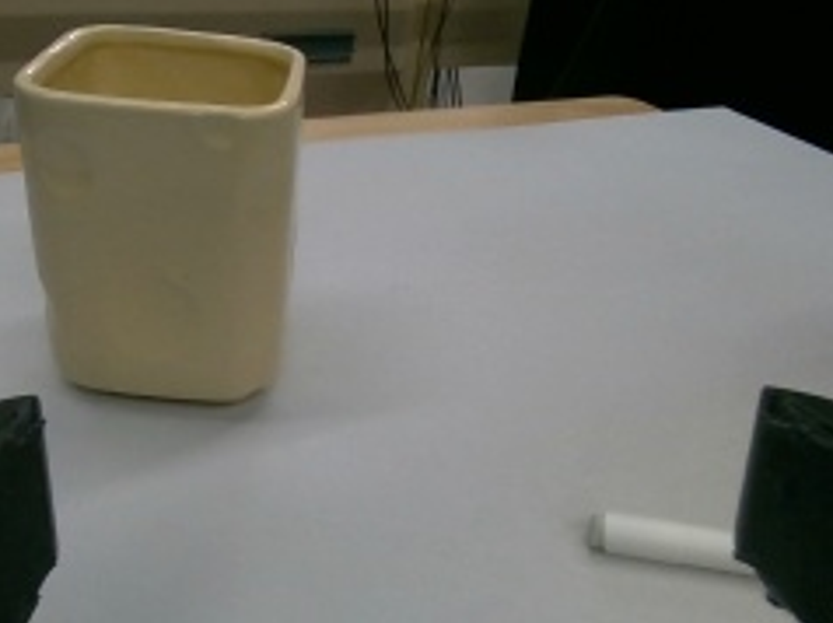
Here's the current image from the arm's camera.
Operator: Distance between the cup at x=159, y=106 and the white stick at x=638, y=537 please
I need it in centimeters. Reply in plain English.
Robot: roughly 19.3 centimetres
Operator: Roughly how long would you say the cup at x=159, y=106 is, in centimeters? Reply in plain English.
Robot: Probably 12.8 centimetres.
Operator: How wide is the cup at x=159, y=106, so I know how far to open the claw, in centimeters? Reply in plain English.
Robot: Somewhere near 8.0 centimetres.
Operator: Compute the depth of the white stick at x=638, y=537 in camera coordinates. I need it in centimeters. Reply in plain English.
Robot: It's about 23.8 centimetres away.
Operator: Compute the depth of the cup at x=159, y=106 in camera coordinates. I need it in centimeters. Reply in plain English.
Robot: It's about 20.6 centimetres away.
